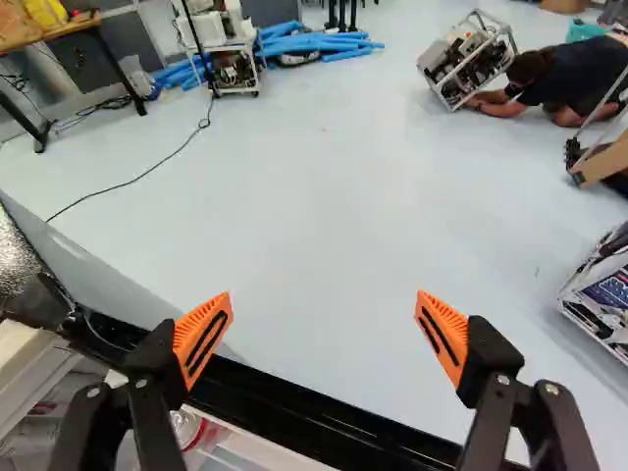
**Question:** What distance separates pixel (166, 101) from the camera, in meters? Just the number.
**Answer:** 2.286

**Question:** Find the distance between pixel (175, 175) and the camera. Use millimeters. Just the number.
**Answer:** 1657

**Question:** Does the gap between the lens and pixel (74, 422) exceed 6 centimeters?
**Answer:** Yes.

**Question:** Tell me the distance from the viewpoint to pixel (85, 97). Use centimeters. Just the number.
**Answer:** 220.5

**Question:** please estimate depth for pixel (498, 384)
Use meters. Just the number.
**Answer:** 0.104

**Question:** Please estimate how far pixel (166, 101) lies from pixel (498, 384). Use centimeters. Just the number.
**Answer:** 310.3

